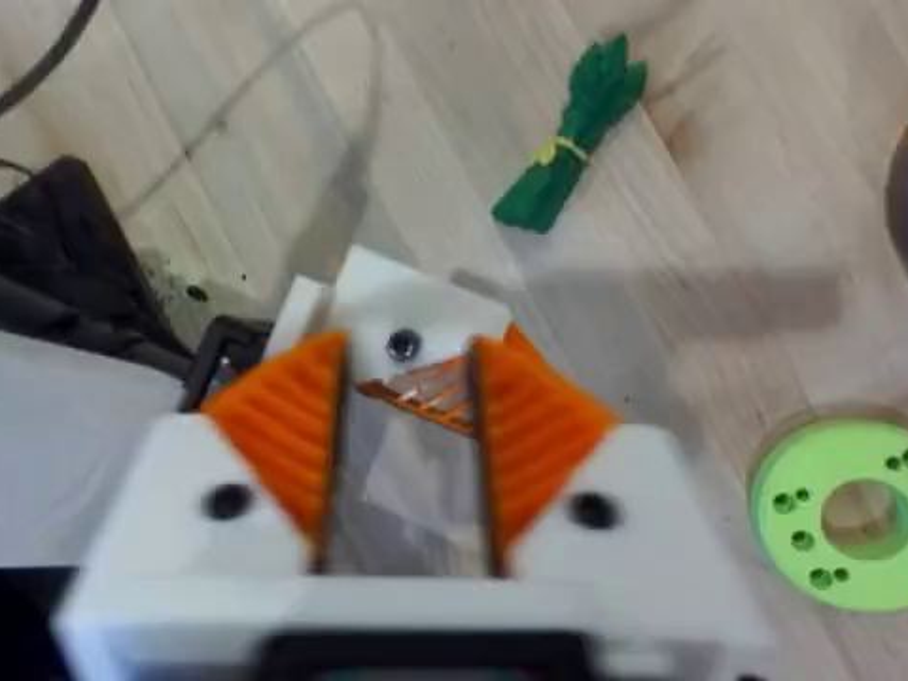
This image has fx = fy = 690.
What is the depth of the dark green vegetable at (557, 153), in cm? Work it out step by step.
Actual size ≈ 9.7 cm
Endpoints: (508, 226), (629, 50)
Apparent size = √((629 − 508)² + (226 − 50)²) = 214 px
Depth = focal length × actual size ÷ apparent size = 690 × 9.7 ÷ 214 = 31.3 cm
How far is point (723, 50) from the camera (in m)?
0.34
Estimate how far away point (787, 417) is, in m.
0.34
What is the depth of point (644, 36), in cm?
34.4
